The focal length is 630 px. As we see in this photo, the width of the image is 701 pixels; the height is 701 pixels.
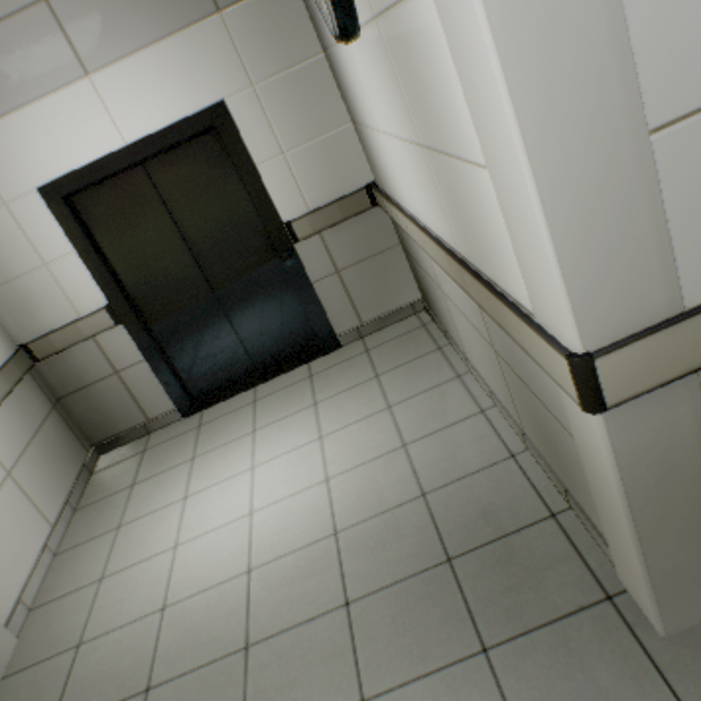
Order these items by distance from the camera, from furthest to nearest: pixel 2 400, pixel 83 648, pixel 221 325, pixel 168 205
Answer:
pixel 221 325, pixel 168 205, pixel 2 400, pixel 83 648

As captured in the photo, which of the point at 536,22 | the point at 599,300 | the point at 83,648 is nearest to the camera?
the point at 536,22

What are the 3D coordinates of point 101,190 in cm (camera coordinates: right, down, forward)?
(-187, -120, 478)

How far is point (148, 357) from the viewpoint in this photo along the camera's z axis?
5.16m

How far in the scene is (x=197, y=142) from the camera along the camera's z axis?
474 cm

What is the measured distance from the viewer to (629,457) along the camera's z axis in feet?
5.89

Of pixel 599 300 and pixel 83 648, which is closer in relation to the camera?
pixel 599 300

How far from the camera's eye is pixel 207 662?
285 centimetres

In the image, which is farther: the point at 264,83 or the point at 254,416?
the point at 254,416

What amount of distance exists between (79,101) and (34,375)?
2.13 m

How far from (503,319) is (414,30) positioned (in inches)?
38.7

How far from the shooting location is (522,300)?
2075mm

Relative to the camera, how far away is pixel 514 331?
214 centimetres

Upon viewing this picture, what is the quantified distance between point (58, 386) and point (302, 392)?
6.72 feet

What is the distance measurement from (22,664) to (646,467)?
3362 millimetres

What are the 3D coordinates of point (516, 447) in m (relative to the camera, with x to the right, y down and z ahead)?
(0.87, 0.51, 3.27)

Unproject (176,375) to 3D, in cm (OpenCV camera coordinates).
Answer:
(-147, 21, 532)

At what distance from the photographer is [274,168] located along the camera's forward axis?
4.77 meters

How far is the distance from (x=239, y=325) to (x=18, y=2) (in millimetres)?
2653

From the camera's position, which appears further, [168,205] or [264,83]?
[168,205]

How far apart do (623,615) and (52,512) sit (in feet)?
12.6

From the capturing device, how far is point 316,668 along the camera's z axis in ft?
8.44

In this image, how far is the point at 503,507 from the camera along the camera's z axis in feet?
9.64
